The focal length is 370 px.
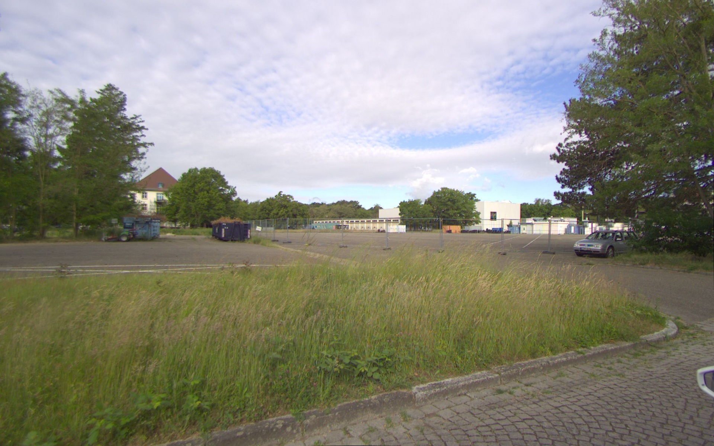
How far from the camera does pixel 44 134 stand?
73.0 feet

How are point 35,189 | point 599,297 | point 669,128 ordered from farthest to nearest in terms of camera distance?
point 35,189
point 669,128
point 599,297

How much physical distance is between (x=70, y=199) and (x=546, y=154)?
33.6 m

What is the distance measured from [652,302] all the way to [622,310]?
133 cm

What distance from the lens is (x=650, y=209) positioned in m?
17.6

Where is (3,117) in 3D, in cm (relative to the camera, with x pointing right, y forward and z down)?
(-2193, 2255, -642)

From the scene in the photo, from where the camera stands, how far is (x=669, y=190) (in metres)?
19.1

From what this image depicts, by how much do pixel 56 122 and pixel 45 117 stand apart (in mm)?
3676

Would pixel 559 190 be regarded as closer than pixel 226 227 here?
Yes

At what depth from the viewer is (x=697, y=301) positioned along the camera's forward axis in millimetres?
7945

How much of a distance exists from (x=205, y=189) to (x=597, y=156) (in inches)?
2762

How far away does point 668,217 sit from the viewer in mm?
16173

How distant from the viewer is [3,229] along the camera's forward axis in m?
21.6

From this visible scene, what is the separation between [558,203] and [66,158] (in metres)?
32.9

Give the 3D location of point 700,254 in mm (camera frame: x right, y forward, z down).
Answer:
(15582, 16751, 1238)

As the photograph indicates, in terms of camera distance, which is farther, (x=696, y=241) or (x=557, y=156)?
(x=557, y=156)

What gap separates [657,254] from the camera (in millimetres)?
15748

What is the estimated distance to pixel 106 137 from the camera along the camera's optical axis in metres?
26.7

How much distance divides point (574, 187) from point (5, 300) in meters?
26.6

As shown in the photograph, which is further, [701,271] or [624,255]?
[624,255]

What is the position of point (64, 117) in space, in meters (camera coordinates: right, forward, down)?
(-18.69, 23.16, -6.57)

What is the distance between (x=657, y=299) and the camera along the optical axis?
8.18 meters

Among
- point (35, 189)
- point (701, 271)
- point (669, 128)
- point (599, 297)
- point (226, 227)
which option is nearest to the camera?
point (599, 297)
